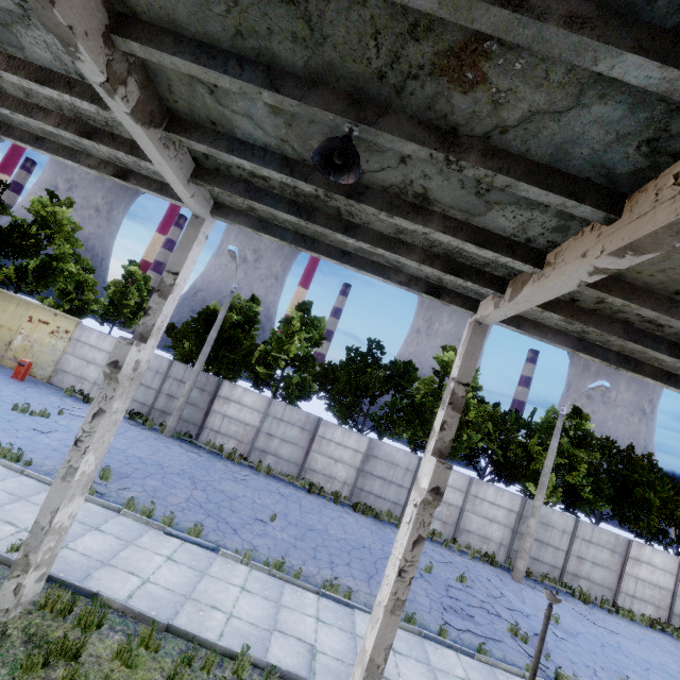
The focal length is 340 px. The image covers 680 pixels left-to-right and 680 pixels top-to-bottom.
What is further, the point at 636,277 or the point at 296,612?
the point at 296,612

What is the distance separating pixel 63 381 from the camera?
19.2 metres

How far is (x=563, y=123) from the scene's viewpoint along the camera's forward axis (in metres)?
3.09

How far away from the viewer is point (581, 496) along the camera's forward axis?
21.4 m

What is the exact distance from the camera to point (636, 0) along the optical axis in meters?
2.22

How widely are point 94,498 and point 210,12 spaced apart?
37.5ft

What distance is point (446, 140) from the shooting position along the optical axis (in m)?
3.54

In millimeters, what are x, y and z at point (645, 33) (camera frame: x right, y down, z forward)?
(2044, -2051, 2275)

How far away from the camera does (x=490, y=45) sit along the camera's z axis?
108 inches

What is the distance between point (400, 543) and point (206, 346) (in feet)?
50.8

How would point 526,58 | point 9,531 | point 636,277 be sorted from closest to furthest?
point 526,58 < point 636,277 < point 9,531

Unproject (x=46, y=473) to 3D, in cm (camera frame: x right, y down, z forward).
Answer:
(-880, 399, 1018)

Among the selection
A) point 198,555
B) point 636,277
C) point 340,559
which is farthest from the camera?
point 340,559

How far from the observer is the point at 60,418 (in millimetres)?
14859

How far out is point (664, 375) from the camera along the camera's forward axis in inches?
259

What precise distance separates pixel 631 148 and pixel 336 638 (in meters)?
10.4

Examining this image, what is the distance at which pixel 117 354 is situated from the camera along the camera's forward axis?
19.7ft

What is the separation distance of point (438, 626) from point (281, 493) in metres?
8.30

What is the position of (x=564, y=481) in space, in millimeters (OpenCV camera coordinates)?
(15140, 9556, 22906)

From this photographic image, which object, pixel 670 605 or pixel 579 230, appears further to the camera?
pixel 670 605

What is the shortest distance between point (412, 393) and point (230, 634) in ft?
58.3

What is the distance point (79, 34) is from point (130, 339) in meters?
4.20

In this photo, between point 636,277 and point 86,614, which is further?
point 86,614
